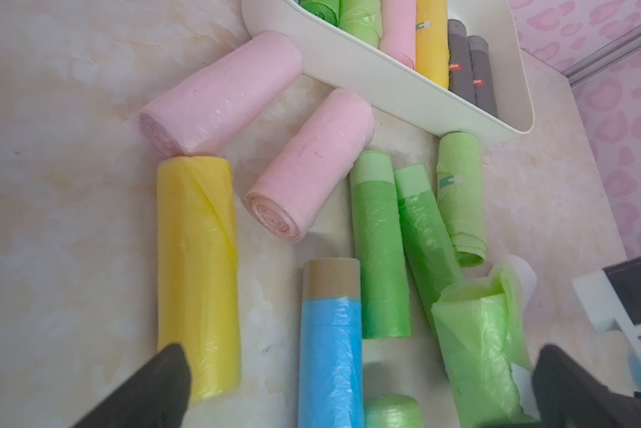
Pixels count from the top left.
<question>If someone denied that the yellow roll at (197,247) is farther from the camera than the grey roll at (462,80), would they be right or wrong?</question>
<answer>right</answer>
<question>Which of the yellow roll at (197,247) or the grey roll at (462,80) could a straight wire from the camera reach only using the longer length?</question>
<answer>the grey roll</answer>
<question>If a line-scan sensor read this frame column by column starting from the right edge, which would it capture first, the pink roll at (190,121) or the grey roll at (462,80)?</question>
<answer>the grey roll</answer>
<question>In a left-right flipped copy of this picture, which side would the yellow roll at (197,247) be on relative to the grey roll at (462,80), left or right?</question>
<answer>right</answer>
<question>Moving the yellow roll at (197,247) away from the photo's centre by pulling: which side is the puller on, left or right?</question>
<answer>left</answer>
